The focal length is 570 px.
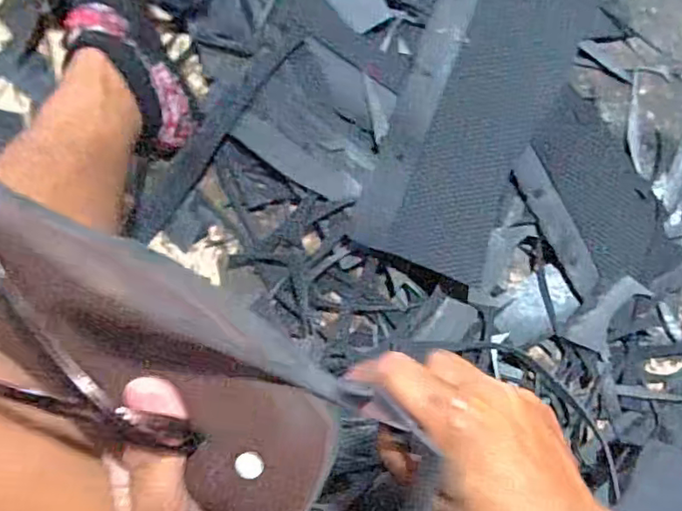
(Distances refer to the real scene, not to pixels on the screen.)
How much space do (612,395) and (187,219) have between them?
437 mm

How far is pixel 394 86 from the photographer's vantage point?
53.8cm

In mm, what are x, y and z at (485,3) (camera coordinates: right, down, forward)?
(132, -221, 522)

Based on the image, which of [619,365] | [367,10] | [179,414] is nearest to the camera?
[179,414]

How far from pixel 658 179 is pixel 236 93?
0.407 meters

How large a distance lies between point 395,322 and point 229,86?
266 mm

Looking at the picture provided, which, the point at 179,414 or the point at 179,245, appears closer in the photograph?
the point at 179,414

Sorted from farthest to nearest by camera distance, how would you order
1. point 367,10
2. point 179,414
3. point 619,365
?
point 367,10
point 619,365
point 179,414

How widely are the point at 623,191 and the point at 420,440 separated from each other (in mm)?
385

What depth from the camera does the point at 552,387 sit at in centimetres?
50.0

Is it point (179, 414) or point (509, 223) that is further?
point (509, 223)

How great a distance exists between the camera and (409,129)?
0.530m

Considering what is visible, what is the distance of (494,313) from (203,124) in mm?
327

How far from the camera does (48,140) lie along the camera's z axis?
1.460ft

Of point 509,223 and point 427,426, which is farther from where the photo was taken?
point 509,223

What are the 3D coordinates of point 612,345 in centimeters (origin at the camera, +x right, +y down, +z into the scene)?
(25.9, 8.5, 50.5)

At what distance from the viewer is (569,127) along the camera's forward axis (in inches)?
20.70

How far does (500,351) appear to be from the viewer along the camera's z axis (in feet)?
1.697

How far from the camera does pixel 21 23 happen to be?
643mm

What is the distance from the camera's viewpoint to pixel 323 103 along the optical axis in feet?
1.829

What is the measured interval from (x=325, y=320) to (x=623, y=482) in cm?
30.2

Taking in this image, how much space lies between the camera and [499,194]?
20.76 inches

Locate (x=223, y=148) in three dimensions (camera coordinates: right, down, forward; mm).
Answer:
(-105, -98, 589)
